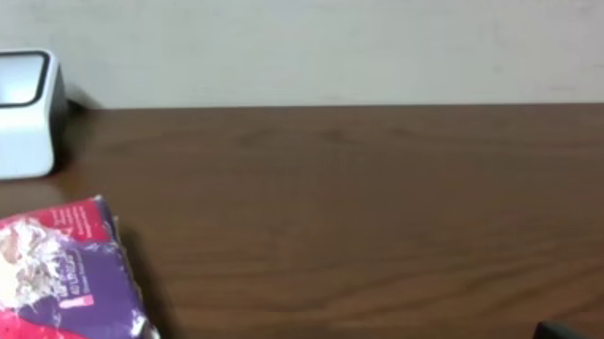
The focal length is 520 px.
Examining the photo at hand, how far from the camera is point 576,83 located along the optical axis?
0.640 metres

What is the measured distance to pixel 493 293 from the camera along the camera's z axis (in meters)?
0.349

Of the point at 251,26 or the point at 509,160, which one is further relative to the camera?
the point at 251,26

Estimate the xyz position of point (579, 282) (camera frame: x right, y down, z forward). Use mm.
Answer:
(187, 77, 360)

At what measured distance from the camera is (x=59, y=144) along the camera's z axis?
0.481 metres

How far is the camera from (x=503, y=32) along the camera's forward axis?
0.603 meters

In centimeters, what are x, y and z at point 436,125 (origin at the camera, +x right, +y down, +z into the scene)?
(14.5, -4.7, 57.8)

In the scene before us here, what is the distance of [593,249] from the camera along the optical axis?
0.395 m

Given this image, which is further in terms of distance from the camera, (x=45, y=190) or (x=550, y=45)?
(x=550, y=45)

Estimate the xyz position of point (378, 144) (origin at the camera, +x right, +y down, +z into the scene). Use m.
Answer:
(0.076, -0.024, 0.536)

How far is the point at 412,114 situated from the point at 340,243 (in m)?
0.262

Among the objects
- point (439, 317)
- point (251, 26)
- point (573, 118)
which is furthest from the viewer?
point (573, 118)

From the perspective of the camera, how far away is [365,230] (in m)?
0.404

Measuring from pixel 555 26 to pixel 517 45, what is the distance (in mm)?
43

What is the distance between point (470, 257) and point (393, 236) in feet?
0.183

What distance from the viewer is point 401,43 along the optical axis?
1.959 feet

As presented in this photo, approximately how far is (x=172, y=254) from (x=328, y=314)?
0.125m

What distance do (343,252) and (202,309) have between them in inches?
4.45

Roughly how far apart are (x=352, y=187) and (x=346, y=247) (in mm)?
86

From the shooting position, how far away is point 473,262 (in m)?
0.376

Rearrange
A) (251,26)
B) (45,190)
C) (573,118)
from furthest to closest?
1. (573,118)
2. (251,26)
3. (45,190)

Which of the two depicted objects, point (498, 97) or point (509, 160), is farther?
point (498, 97)

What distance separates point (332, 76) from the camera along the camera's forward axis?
0.608m
